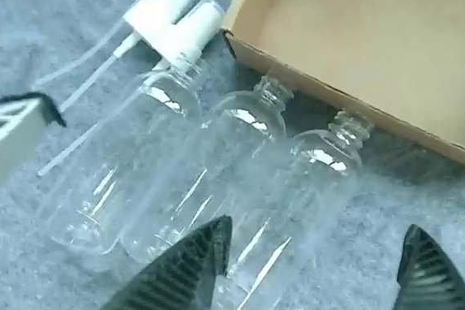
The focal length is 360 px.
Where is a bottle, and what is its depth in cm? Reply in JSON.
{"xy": [280, 227], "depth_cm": 19.8}
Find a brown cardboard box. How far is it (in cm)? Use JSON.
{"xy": [411, 49], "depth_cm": 19.8}
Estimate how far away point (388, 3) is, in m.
0.201
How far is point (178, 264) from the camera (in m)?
0.103
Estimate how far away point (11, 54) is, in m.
0.221
